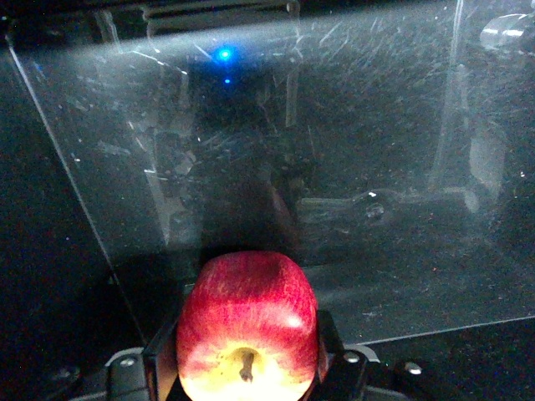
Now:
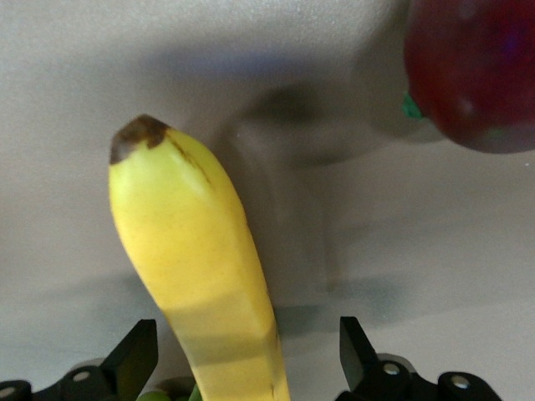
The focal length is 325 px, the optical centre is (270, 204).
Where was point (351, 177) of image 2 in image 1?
out of view
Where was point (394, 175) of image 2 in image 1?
out of view
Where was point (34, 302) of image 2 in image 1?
out of view
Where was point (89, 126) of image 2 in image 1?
out of view
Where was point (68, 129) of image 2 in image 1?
out of view
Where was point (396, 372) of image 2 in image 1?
on the gripper
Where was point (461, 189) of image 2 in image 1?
out of view
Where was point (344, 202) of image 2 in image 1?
out of view
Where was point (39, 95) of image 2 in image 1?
out of view
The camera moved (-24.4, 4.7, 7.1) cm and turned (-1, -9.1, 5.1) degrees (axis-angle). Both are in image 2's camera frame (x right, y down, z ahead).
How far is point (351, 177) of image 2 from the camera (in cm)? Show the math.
Same point in image 1: out of view, so can't triangulate
Estimated depth ≈ 12.3 cm
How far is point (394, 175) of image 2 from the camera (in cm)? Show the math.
Same point in image 1: out of view, so can't triangulate
Estimated depth ≈ 12.3 cm
